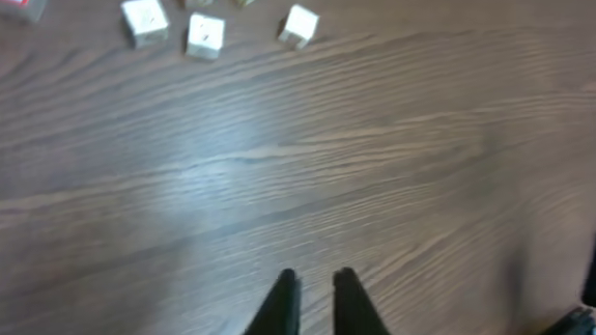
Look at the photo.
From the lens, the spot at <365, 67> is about 16.9 in away.
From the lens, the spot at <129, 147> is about 12.5 in away.
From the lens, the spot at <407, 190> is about 17.1 in away.
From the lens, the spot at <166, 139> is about 13.1 in away.
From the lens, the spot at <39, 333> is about 11.0 in away.
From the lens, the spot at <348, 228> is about 15.6 in away.
